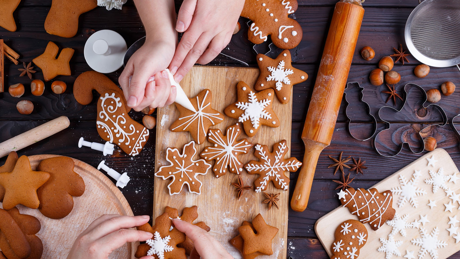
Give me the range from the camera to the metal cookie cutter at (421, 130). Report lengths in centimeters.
Around 51.3 centimeters.
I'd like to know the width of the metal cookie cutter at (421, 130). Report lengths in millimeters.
Around 104 millimeters.
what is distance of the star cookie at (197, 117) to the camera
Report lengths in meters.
Around 0.486 meters.
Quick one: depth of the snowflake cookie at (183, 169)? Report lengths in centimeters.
Around 48.3 centimeters.
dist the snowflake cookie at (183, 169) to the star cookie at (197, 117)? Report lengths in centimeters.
Around 7.5 centimeters.
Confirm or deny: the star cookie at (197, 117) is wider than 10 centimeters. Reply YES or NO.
NO.
